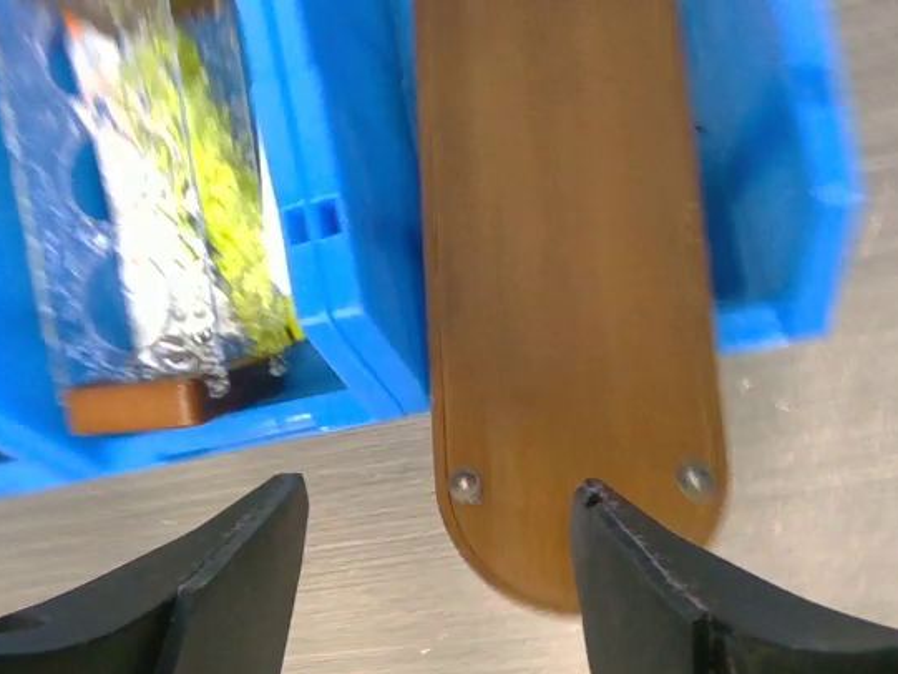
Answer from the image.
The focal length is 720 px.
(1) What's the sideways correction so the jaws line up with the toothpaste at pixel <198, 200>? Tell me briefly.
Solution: Roughly 10.1 centimeters left.
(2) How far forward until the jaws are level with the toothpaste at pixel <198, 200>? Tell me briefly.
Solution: Approx. 17.8 centimeters.
